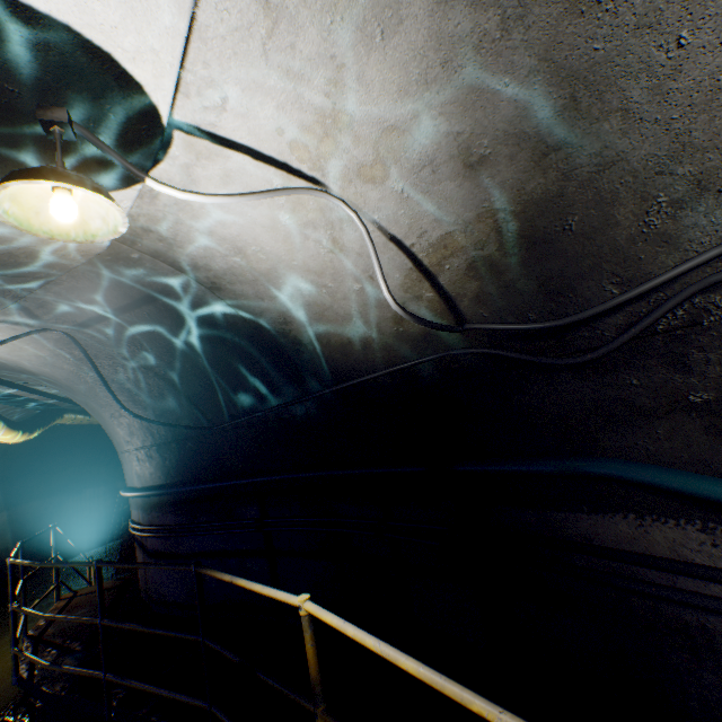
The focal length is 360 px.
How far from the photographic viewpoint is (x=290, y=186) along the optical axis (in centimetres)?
226

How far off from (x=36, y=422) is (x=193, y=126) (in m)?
9.35

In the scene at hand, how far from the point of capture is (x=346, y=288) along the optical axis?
110 inches

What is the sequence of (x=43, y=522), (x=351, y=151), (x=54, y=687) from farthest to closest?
(x=43, y=522), (x=54, y=687), (x=351, y=151)

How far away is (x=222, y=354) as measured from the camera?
3.96 m

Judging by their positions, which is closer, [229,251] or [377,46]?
[377,46]

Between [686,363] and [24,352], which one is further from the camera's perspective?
[24,352]

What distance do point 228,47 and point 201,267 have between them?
1.82m

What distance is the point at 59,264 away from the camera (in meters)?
2.90

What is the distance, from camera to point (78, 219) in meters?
1.79

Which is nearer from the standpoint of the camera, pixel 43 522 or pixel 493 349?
pixel 493 349

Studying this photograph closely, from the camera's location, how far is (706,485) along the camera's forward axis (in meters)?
1.55

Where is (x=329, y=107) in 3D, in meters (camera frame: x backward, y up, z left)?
(-1.79, 1.26, 0.15)

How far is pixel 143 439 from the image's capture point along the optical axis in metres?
4.99

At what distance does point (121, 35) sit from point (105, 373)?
164 inches

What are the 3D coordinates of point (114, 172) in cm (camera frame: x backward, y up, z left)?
(-208, 109, 142)

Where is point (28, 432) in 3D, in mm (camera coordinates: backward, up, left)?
(-7695, -1527, 7082)

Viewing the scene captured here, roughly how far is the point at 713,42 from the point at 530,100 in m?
0.55

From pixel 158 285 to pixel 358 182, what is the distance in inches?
91.0

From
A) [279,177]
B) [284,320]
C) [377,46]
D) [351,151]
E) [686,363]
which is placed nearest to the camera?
[377,46]

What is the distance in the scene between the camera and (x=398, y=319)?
8.96 feet

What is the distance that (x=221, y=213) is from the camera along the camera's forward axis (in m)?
2.55

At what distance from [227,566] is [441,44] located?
5244 mm
